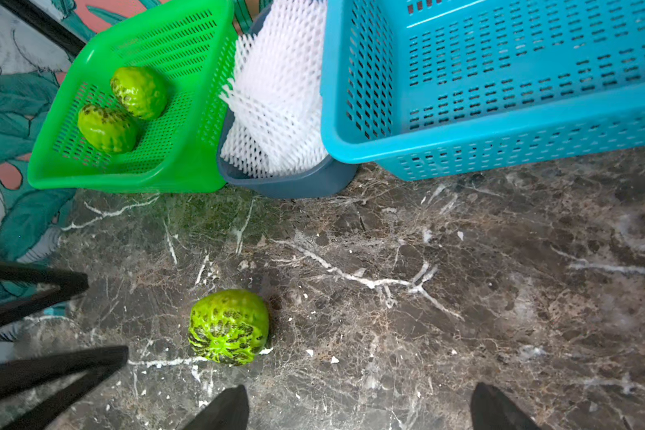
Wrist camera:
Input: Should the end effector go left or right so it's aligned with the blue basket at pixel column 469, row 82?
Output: right
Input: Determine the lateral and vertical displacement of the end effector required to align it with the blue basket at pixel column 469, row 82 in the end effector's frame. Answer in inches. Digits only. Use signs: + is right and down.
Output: (4.6, -4.0)
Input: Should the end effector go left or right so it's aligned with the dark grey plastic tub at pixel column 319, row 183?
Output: left
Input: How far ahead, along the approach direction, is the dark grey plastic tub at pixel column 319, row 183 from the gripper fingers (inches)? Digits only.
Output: 8.4
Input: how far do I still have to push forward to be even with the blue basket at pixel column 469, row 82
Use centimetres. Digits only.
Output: 26.7
